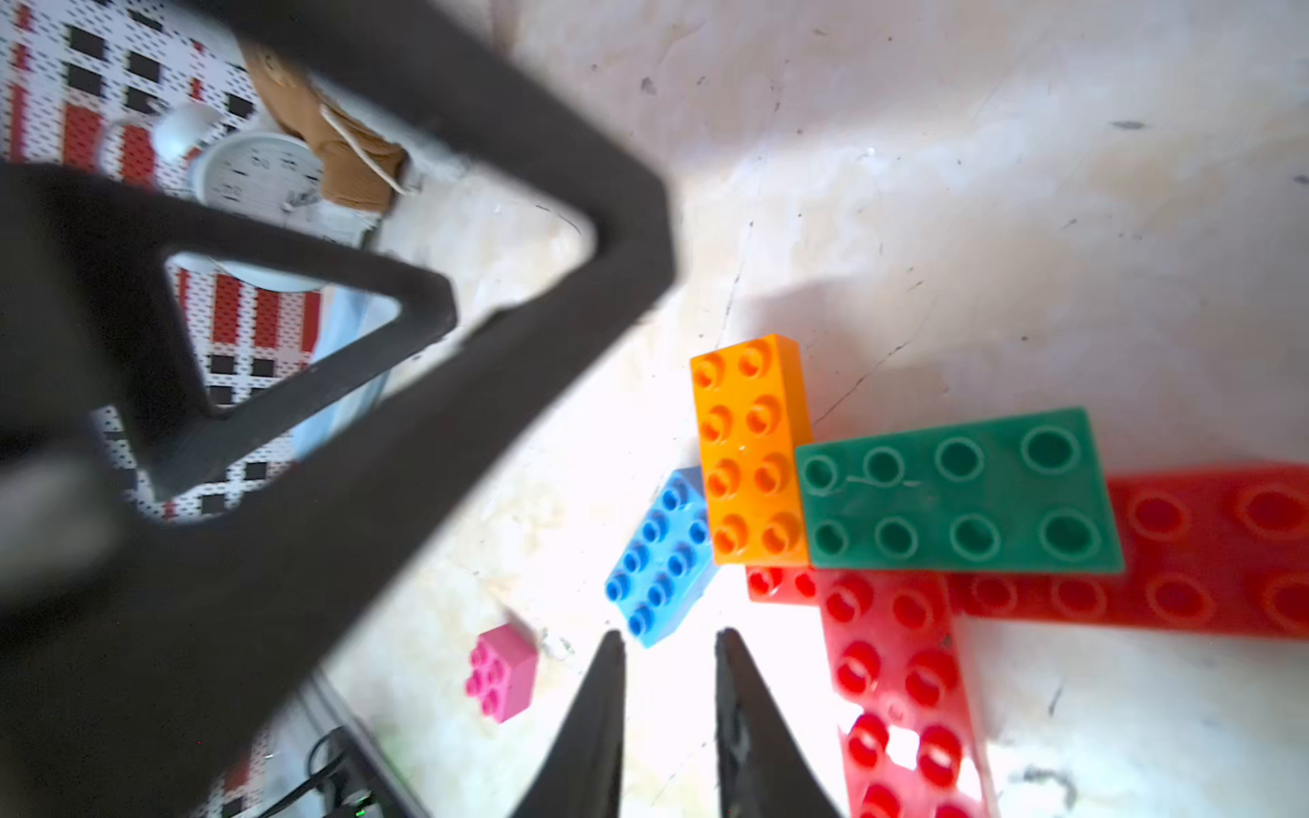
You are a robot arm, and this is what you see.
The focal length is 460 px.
Imagine looking back at the camera from the far side of the scene. Would the pink square brick @ [502, 660] be on your left or right compared to the green brick @ [988, 495]?
A) left
B) right
B
If the green brick @ [988, 495] were nudged slightly to the right from the camera's view, would the green brick @ [988, 495] and the orange brick @ [747, 382] end up further apart or closer together?
A) further apart
B) closer together
A
If an editor dragged the two together until they overlapped, respecting occlusion by depth, which of the pink square brick @ [502, 660] or the green brick @ [988, 495] would get covered?
A) the pink square brick
B) the green brick
A
Is the sign of range_to(the green brick @ [988, 495]) minus range_to(the blue brick @ [665, 569]) positive or negative?
A) positive
B) negative
B
